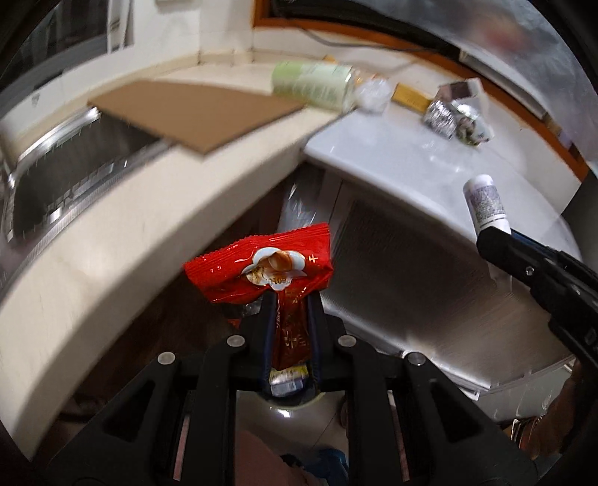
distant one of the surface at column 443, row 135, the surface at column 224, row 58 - The surface at column 224, row 58.
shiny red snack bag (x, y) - column 262, row 269
